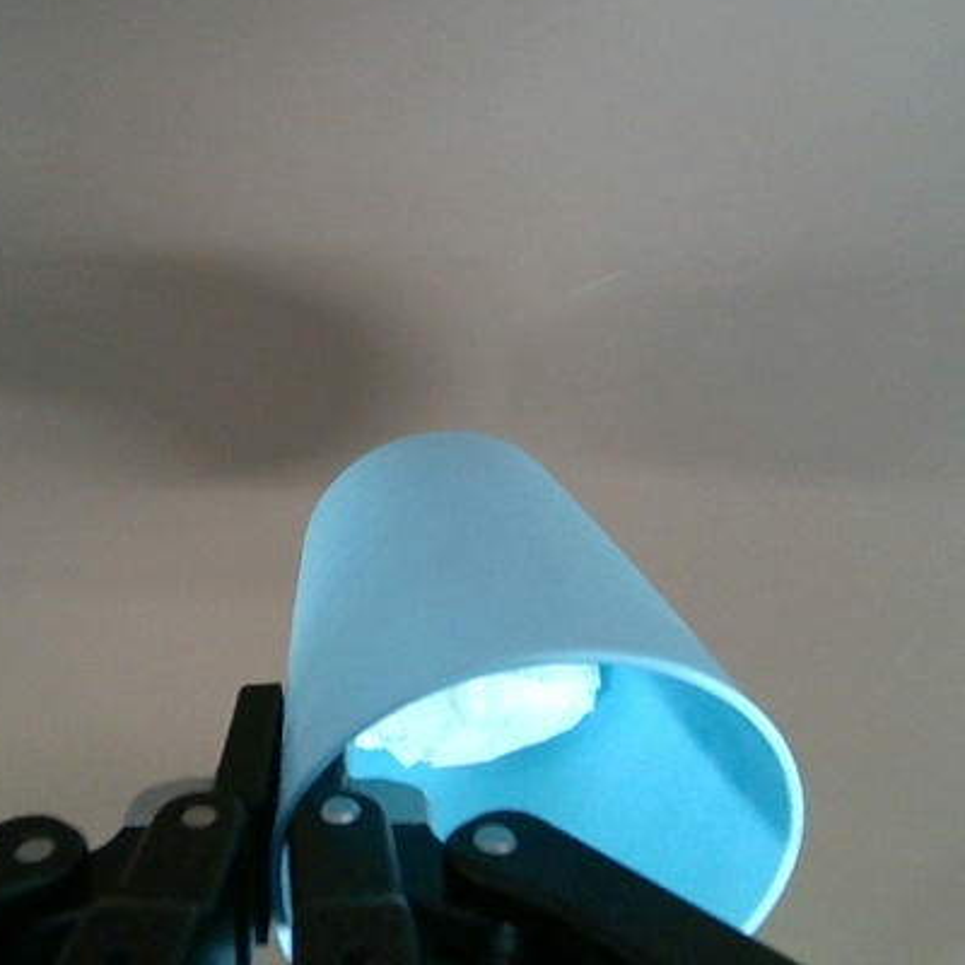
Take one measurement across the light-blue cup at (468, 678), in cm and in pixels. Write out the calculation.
Physical span ≈ 6.2 cm
Edge pixels: (288, 676), (734, 683)
Apparent span = sqrt((734 - 288)^2 + (683 - 676)^2) = 446 px
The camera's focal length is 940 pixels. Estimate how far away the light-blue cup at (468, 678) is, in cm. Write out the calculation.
Distance from the camera = focal length * physical span / apparent span = 940 * 6.2 / 446 = 13.1 cm
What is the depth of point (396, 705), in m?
0.111
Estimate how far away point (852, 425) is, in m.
0.275
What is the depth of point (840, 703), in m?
0.352
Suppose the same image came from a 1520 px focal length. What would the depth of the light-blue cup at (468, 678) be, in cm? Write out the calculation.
Distance from the camera = focal length * physical span / apparent span = 1520 * 6.2 / 446 = 21.1 cm
